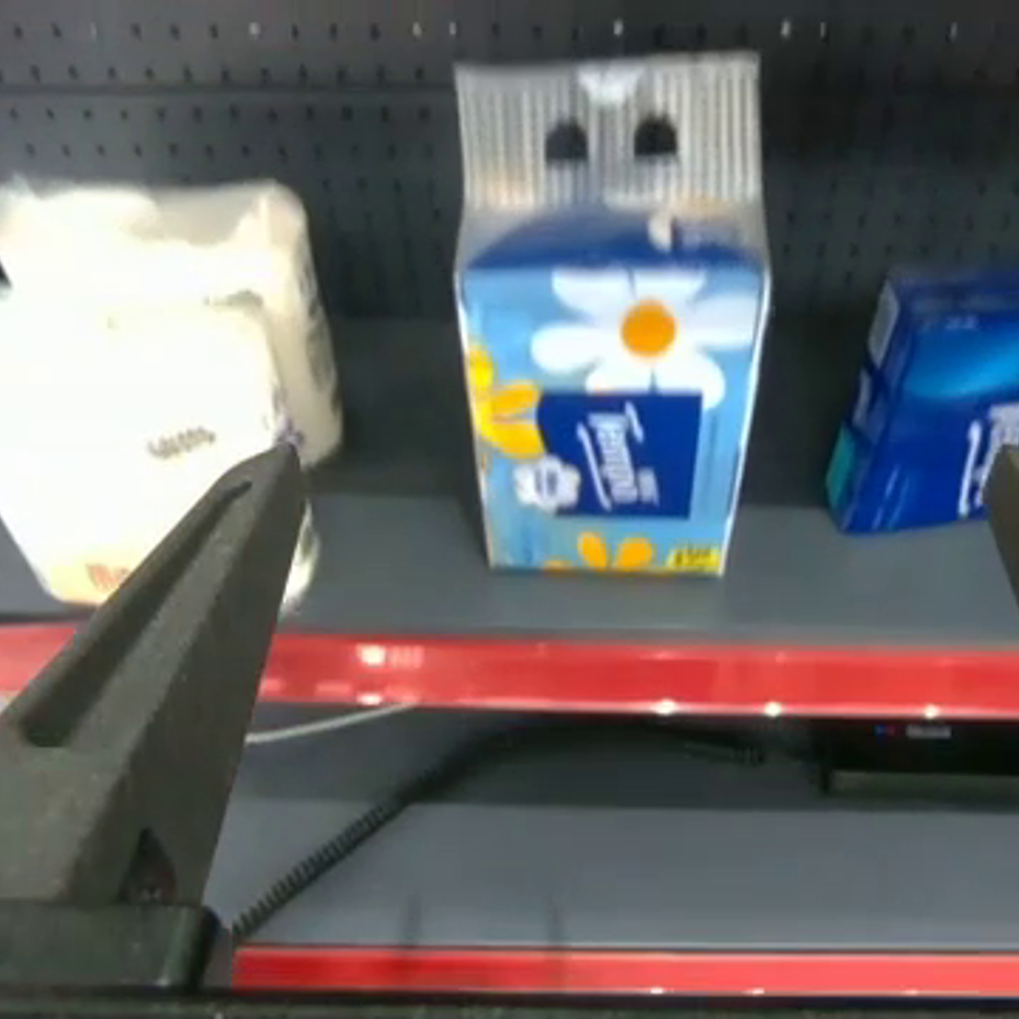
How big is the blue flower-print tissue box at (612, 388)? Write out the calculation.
Real span ≈ 25.3 cm
Edges: (612, 63), (612, 570)
Apparent span = 570 − 63 = 507 px
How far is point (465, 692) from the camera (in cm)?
51.5
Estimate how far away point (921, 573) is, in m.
0.534
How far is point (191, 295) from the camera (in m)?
0.490
